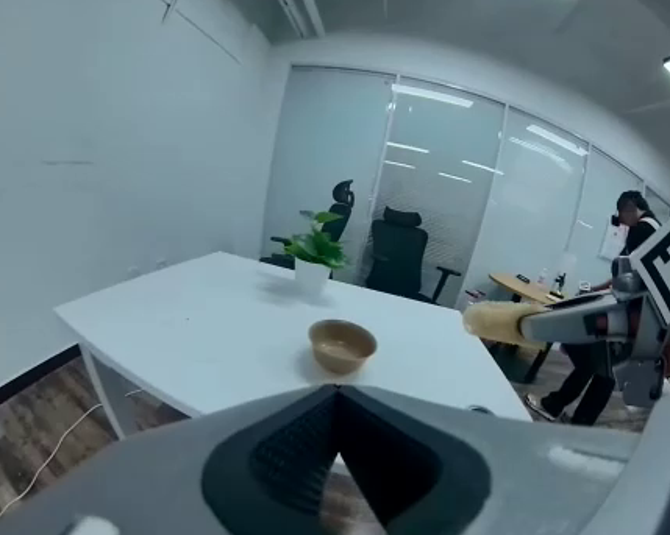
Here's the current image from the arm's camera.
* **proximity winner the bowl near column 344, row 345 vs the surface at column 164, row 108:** the bowl near column 344, row 345
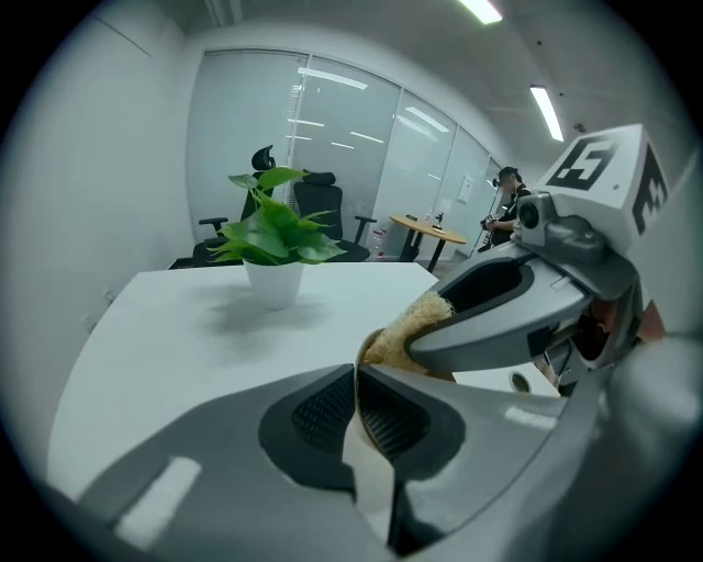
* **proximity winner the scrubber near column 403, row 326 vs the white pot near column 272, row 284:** the scrubber
